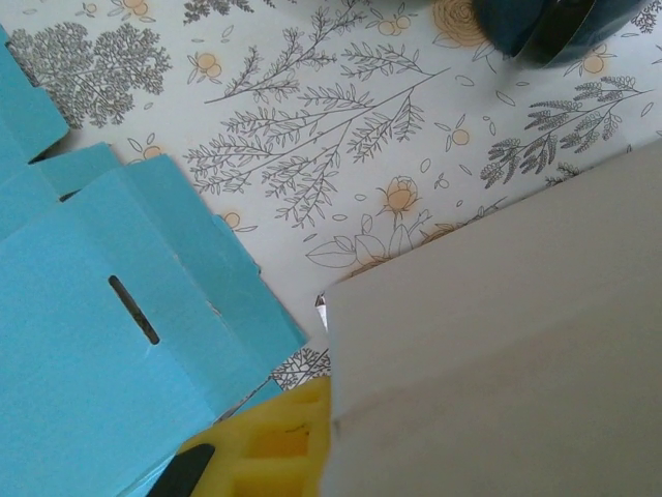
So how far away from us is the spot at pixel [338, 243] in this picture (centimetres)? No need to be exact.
about 21 cm
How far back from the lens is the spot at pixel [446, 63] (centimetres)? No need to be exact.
about 23 cm
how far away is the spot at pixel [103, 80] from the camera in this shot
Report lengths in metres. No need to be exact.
about 0.23 m
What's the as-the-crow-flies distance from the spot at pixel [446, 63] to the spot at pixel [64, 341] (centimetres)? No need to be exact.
about 24 cm
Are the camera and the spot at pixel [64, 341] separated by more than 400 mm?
no
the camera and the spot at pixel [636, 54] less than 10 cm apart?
no
